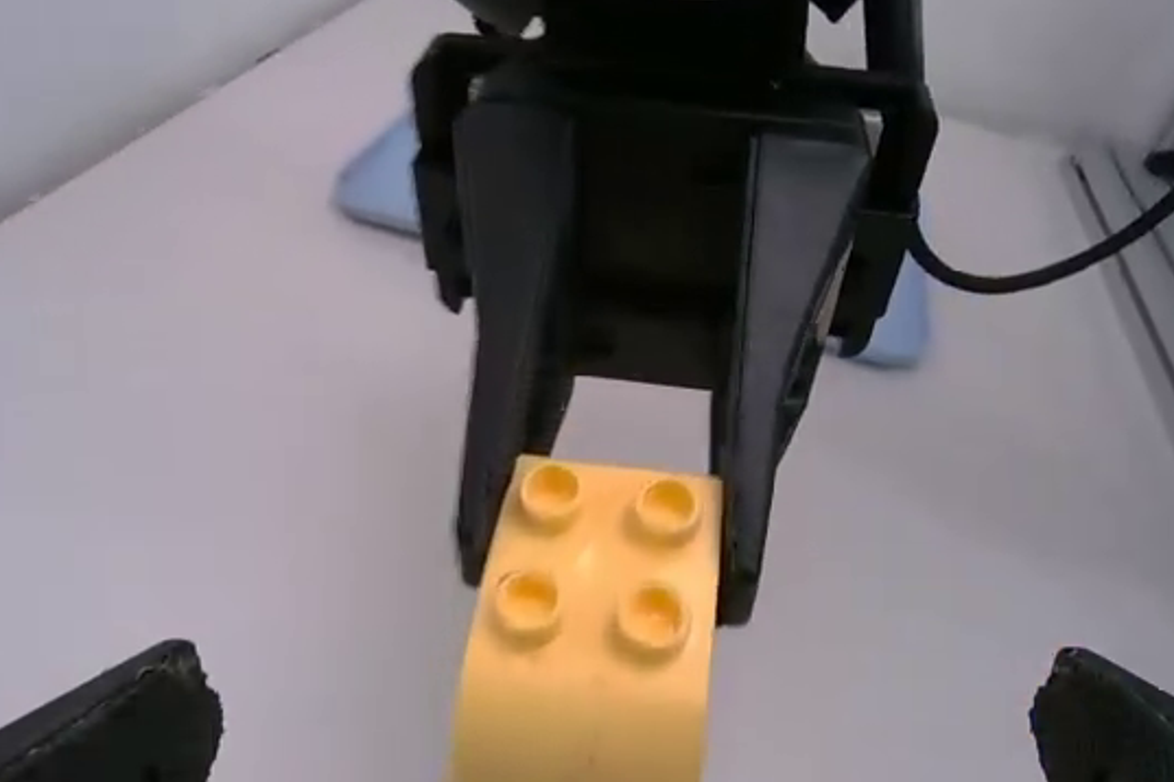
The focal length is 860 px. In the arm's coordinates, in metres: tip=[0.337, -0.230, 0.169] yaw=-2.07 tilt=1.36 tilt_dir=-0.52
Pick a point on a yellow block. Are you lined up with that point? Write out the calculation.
Yellow block: at (589, 662)
Going straight down, the gripper lands at: (613, 737)
Error right in the image ≈ -0.003 m
Error up in the image ≈ 0.008 m
Image right, in the arm's axes = (cos(yaw), sin(yaw)) = (cos(-2.07), sin(-2.07)) = (-0.479, -0.878)
Image up, in the arm's axes = (-sin(yaw), cos(yaw)) = (0.878, -0.479)
Move = error right × image right + error up × image up = -0.003 × (-0.479, -0.878) + 0.008 × (0.878, -0.479) = (0.008, -0.001) m
Goal = tip + move = (0.337, -0.230) + (0.008, -0.001) = (0.345, -0.231) m
Distance to move = √(0.008² + (-0.001)²) = 0.008 m
Lined up (within 0.02 m)? 0.008 < 0.02, so yes
